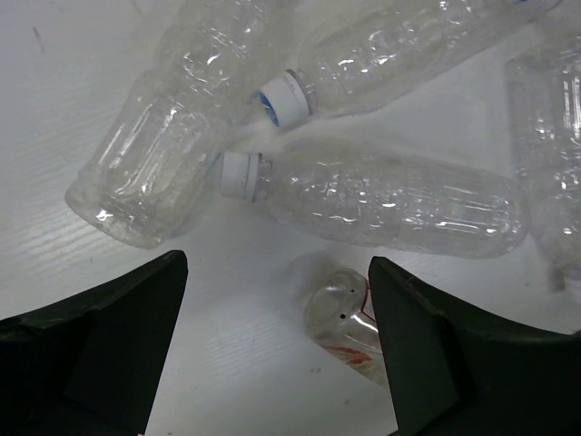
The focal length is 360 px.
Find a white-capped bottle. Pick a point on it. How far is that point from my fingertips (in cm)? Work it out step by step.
Where the fingertips would meet: pixel (275, 261), depth: about 14.9 cm
White-capped bottle: pixel (339, 193), depth: about 27.1 cm
Ahead = object depth - fingertip depth = 27.1 - 14.9 = 12.2 cm
Right of the fingertips: about 4.3 cm
Down from the fingertips: about -3.8 cm
Distance = sqrt(ahead^2 + right^2 + down^2) = sqrt(12.2^2 + 4.3^2 + (-3.8)^2) = 13.5 cm
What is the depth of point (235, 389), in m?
0.27
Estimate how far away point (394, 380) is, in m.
0.11
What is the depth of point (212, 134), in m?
0.25
